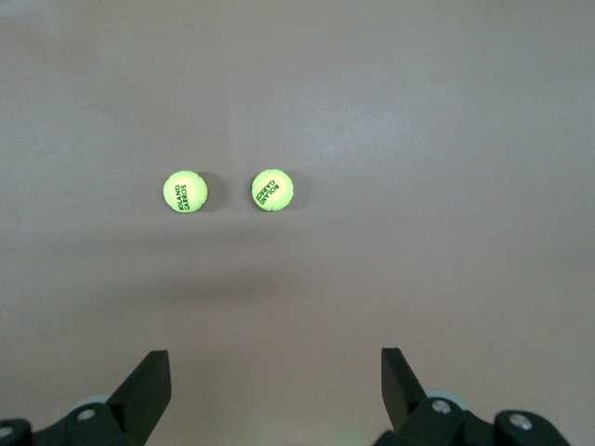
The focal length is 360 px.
Q: Tell me how far into the scene pixel (137, 364) sits, measured from the camera. In mm, please.
A: Roughly 672 millimeters from the viewpoint.
Q: From the camera, how far is pixel (517, 134) (mm)?
A: I'd estimate 619 millimeters.
Q: Depth to pixel (461, 229), please. In mm, please.
A: Close to 643 millimeters.
Q: How far from the camera would you say pixel (575, 343) is (mm)?
A: That's 678 millimeters.
Q: Estimate the distance between the camera and pixel (292, 142). In mm, please.
A: Roughly 616 millimeters from the viewpoint.
Q: What distance separates pixel (403, 88) from the camera (mm)?
A: Depth: 605 millimeters.
